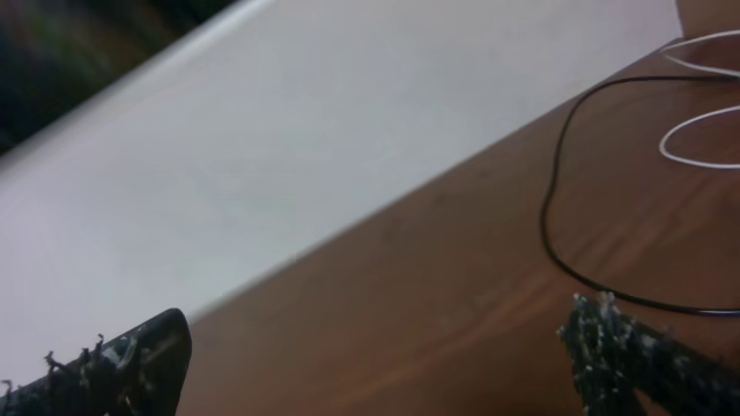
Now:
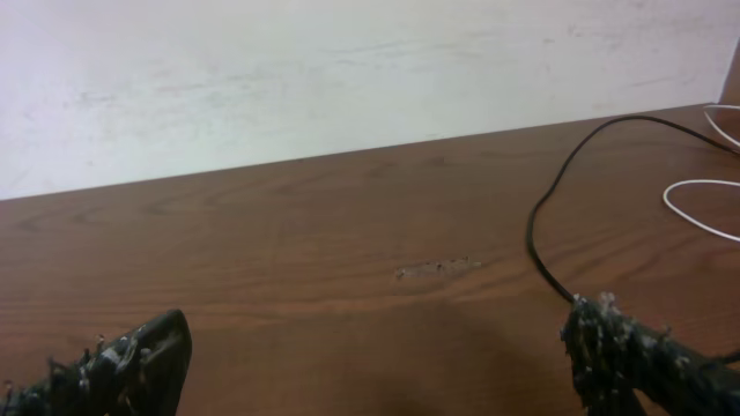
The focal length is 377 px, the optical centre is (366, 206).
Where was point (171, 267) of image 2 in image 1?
[238, 391]
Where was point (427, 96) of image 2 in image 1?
[408, 145]
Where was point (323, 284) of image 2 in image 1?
[372, 360]
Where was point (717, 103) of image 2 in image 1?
[682, 36]
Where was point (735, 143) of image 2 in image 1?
[715, 71]
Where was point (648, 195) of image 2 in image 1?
[647, 154]
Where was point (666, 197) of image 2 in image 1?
[664, 149]
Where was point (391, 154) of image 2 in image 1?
[398, 208]
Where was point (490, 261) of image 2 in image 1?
[517, 280]
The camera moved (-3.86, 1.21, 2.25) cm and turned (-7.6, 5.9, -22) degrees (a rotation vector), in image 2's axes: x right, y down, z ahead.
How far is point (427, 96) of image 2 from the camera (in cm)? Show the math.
In image 1: (408, 145)
Lens distortion: small
Corrected for the turn = (408, 145) rotated by (7.6, -5.9, 22) degrees = (400, 108)
Disparity in x = 400 - 427 = -27 px
Pixels from centre = 400 - 366 = 34 px
Depth = (focal length * move right - pixels from centre * move ahead) / disparity = (377 * (-3.86) - 34 * 2.25) / (-27) = (-1455.22 - 76.5) / (-27) = -1531.72 / (-27) = 56.7 cm
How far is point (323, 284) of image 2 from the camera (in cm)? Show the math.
In image 1: (372, 360)
Lens distortion: small
Corrected for the turn = (372, 360) rotated by (7.6, -5.9, 22) degrees = (287, 291)
Disparity in x = 287 - 323 = -36 px
Pixels from centre = 287 - 366 = -79 px
Depth = (focal length * move right - pixels from centre * move ahead) / disparity = (377 * (-3.86) - (-79) * 2.25) / (-36) = (-1455.22 - (-177.75)) / (-36) = -1277.47 / (-36) = 35.5 cm
